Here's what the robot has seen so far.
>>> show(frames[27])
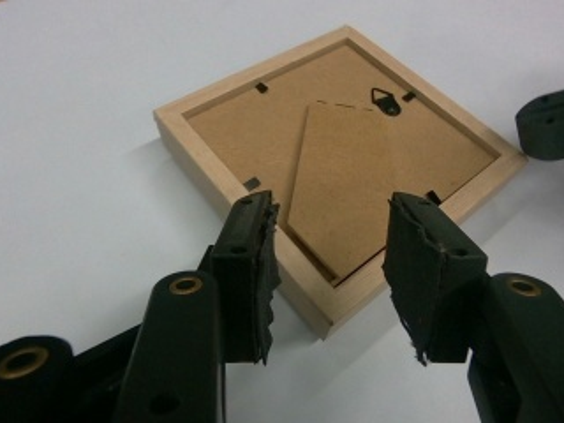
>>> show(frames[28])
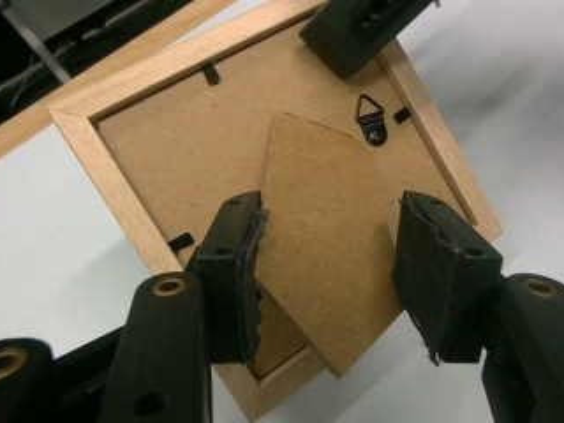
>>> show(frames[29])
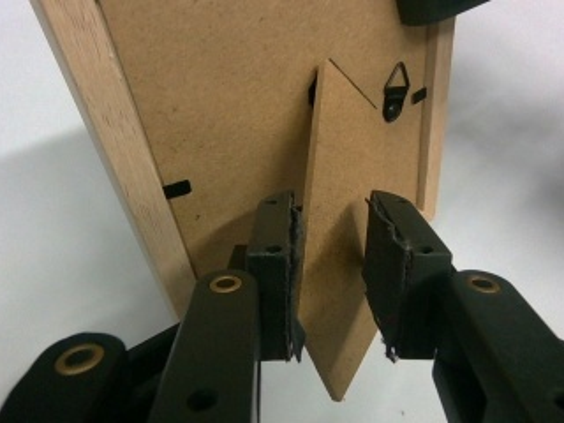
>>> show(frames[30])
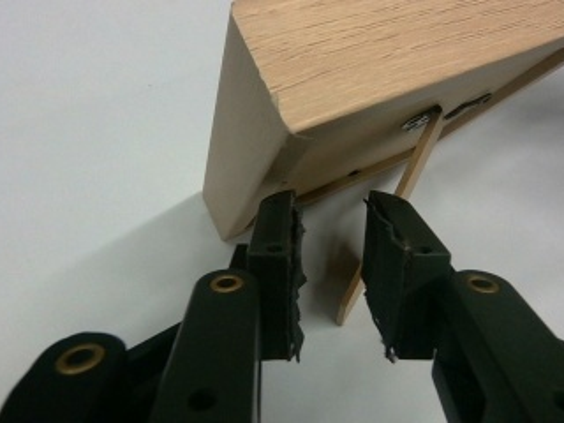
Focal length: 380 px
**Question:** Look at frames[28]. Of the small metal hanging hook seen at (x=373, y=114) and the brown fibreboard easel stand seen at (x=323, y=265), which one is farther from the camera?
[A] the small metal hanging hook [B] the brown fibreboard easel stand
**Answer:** [A]

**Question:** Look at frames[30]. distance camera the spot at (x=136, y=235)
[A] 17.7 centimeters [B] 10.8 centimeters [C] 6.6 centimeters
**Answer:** [A]

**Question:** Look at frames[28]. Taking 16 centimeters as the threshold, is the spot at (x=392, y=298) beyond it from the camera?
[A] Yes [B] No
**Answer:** [B]

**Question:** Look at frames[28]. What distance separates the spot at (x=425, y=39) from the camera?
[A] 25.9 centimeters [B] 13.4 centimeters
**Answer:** [A]

